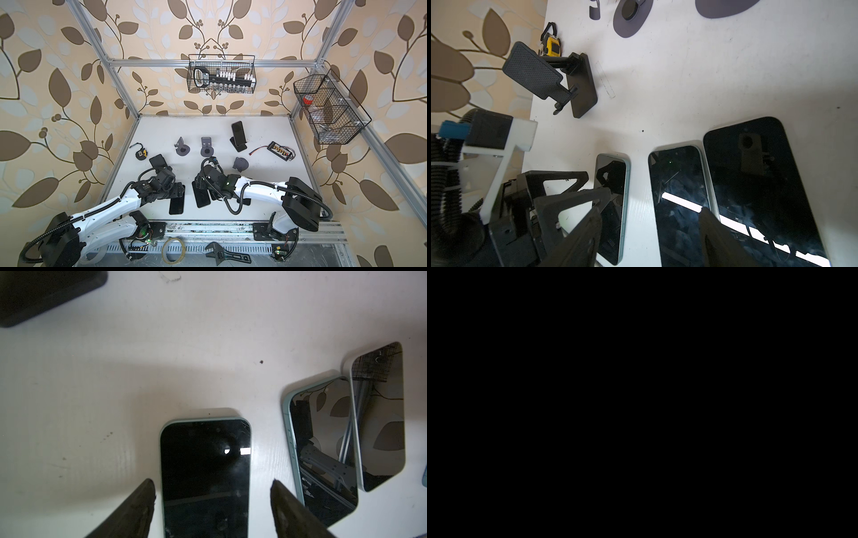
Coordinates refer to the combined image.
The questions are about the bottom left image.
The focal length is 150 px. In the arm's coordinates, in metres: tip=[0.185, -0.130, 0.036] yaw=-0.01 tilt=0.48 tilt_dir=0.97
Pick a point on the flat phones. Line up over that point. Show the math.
Flat phones: pixel (206, 467)
Spot straight below the gripper: (203, 471)
Gap right in the image ≈ 0.002 m
Gap up in the image ≈ 0.002 m
Image right, in the arm's axes = (cos(yaw), sin(yaw)) = (cos(-0.01), sin(-0.01)) = (1.000, -0.010)
Image up, in the arm's axes = (-sin(yaw), cos(yaw)) = (0.010, 1.000)
Move = gap right × image right + gap up × image up = 0.002 × (1.000, -0.010) + 0.002 × (0.010, 1.000) = (0.002, 0.002) m
New position = tip + move = (0.185, -0.130) + (0.002, 0.002) = (0.187, -0.128) m
Distance to move = √(0.002² + 0.002²) = 0.003 m
Lined up before moving (within 0.02 m)? 0.003 < 0.02, so yes
